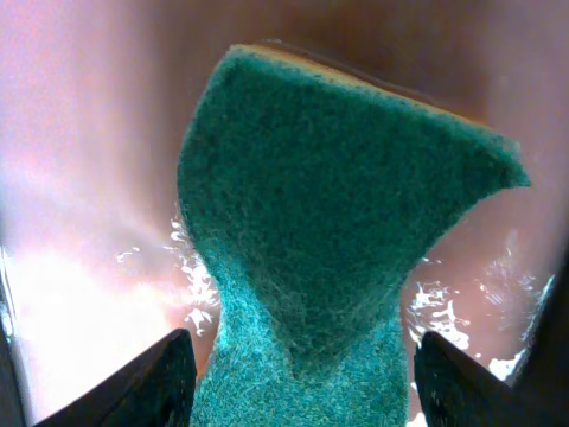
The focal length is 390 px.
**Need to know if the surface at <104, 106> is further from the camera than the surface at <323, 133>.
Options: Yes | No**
Yes

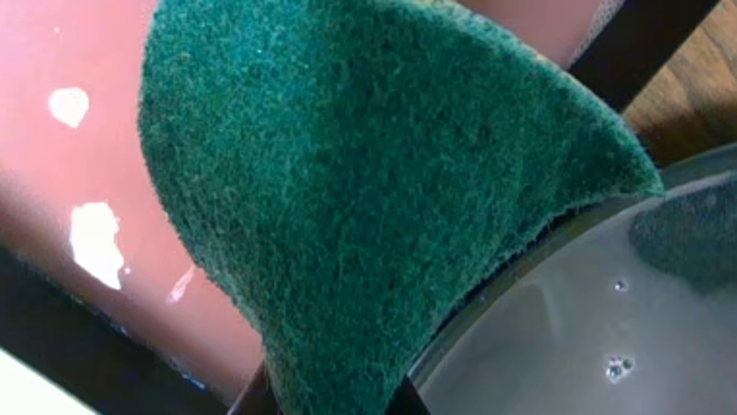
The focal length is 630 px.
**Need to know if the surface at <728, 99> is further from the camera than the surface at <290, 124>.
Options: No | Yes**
Yes

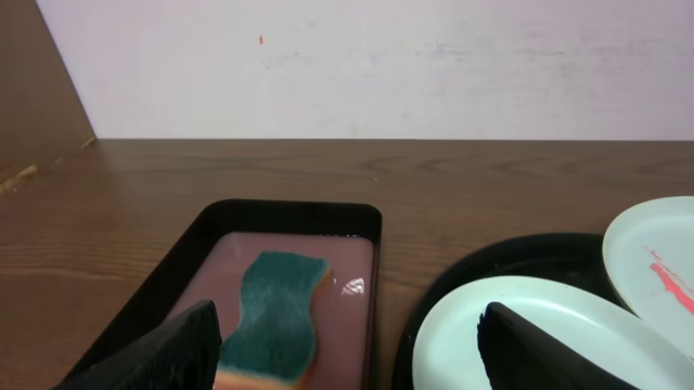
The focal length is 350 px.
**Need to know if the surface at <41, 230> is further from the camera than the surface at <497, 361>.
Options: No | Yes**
Yes

